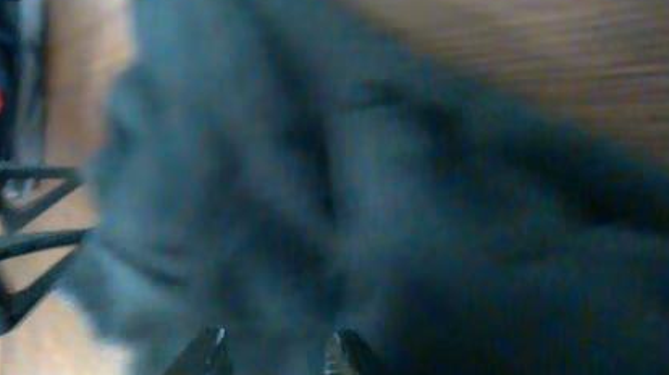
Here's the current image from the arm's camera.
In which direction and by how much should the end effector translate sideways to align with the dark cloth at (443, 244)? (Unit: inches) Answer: Right 1.5 inches
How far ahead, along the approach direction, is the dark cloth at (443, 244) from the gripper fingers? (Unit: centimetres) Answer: ~3.0 centimetres
